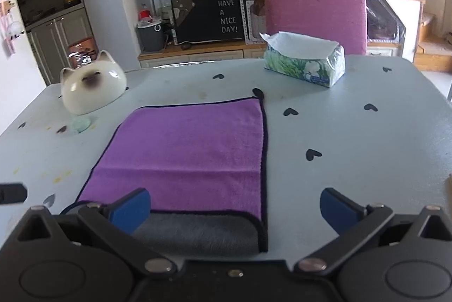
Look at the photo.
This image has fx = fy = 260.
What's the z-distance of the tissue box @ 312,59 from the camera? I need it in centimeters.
50.3 cm

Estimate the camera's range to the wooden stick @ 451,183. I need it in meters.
0.280 m

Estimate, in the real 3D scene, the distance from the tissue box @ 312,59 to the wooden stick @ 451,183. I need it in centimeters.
35.1 cm

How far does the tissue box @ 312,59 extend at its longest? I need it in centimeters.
17.9 cm

